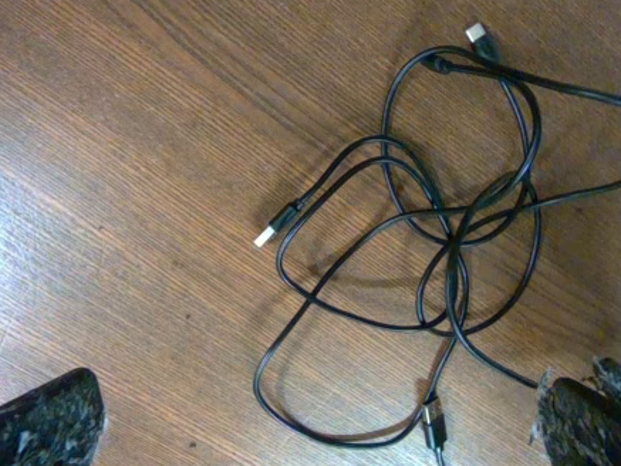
- How far off is the point at (124, 387) from whoever took this picture, in metres?
- 0.272 metres
- What is the distance between the camera and the point at (87, 94), in metres?
- 0.246 metres
- Which is nearer to the camera, would you say: the point at (598, 438) or the point at (16, 105)?
- the point at (598, 438)
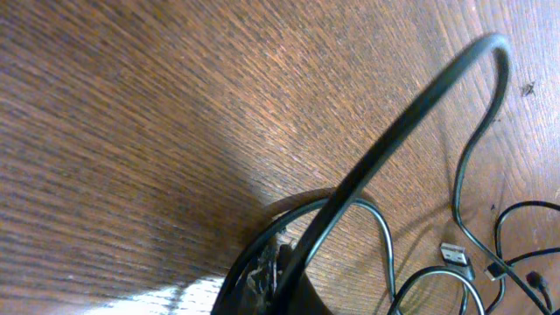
- How far off is the point at (465, 126) from whoever took this picture, in metres?
- 0.148 metres
- What is the distance between the camera and the point at (115, 204), in metres?
- 0.068 metres
- Which is nearer to the camera, would you say: the point at (211, 237) or the point at (485, 240)?
- the point at (211, 237)
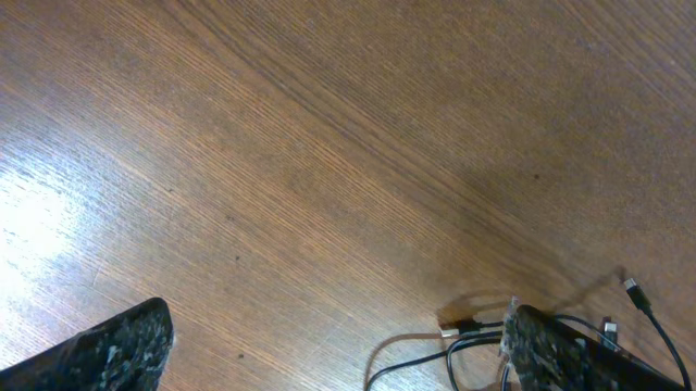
- How far off is the point at (440, 180) from whoever took this picture, in metres?
- 0.260 metres
- What is the distance between the camera and the point at (228, 203), in metres?
- 0.255 metres
